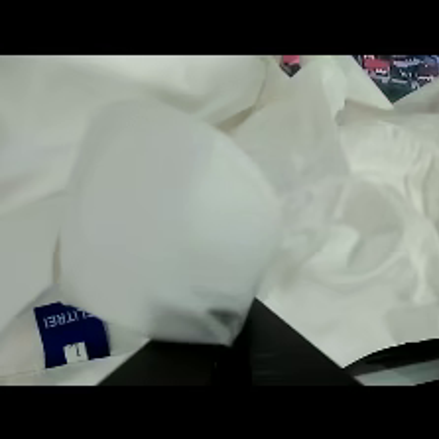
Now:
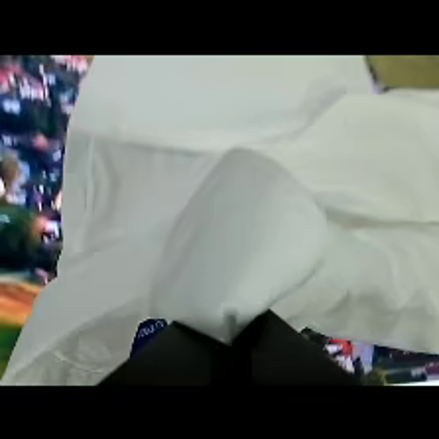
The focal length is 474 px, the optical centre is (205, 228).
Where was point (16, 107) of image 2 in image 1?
out of view
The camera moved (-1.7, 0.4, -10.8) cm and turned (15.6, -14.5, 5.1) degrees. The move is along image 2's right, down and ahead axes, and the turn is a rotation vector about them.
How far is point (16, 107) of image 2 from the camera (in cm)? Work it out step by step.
Same point in image 1: out of view, so can't triangulate
Depth ≈ 35.4 cm
